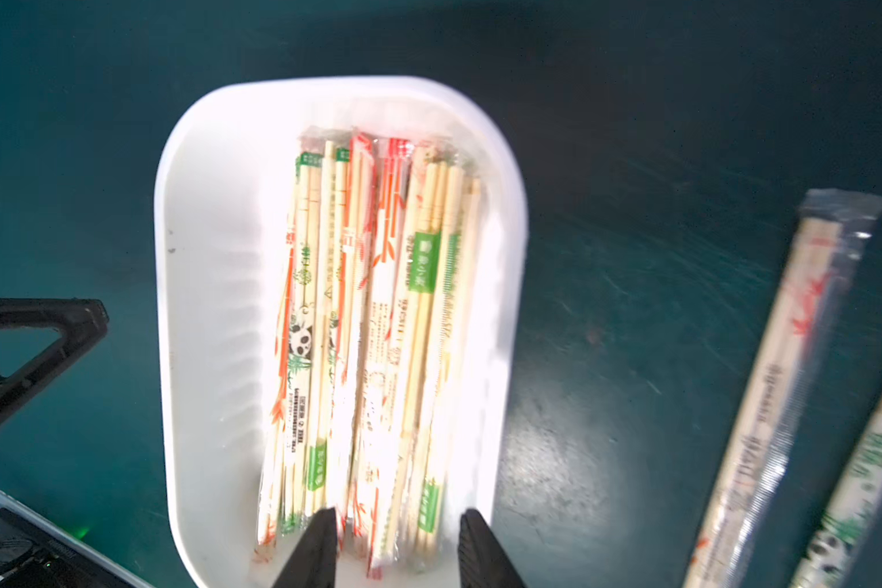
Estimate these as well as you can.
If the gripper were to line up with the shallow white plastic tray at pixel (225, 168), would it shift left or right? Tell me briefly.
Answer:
Going by the photo, left.
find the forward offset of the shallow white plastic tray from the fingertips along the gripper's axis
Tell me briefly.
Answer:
The shallow white plastic tray is 5.6 inches ahead.
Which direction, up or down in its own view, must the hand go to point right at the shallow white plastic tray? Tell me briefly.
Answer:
Up, in the camera frame.
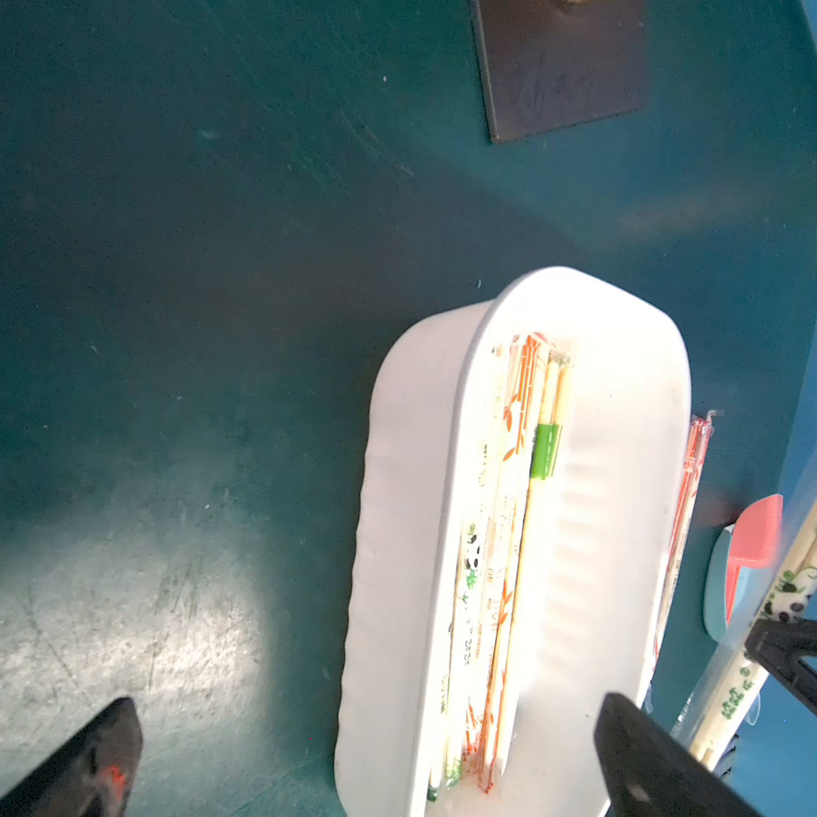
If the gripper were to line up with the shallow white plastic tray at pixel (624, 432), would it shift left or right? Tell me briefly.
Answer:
Going by the photo, right.
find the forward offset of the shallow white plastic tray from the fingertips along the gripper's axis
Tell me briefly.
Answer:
The shallow white plastic tray is 5.7 inches ahead.
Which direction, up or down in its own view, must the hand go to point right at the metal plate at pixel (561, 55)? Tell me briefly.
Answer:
Up, in the camera frame.
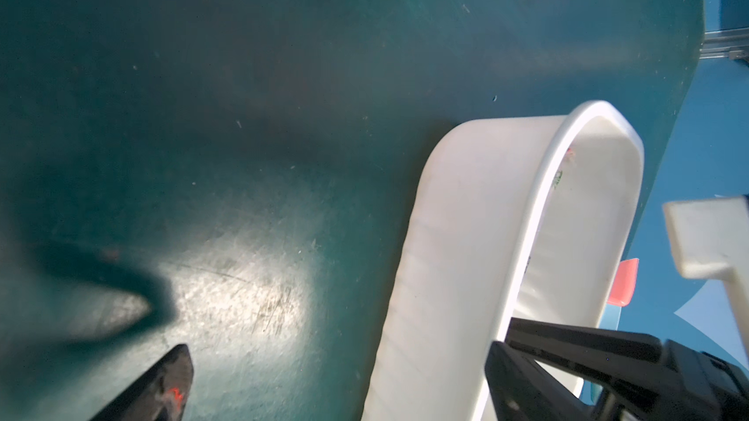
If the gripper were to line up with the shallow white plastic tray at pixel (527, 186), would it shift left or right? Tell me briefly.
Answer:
Going by the photo, right.
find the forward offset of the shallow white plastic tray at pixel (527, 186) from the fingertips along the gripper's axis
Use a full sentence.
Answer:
The shallow white plastic tray at pixel (527, 186) is 1.1 inches ahead.
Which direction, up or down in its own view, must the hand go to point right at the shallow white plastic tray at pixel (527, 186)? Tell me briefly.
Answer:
Up, in the camera frame.
